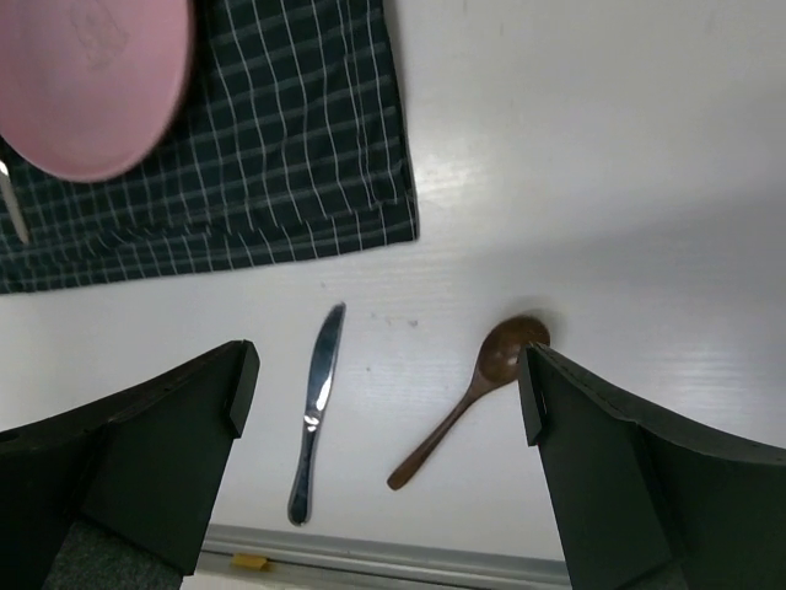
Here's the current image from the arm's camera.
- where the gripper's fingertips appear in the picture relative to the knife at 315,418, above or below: Above.
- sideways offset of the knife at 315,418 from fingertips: Left 6cm.
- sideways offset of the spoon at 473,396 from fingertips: Right 5cm.
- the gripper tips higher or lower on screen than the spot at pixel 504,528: Higher.
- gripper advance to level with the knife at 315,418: 7cm.
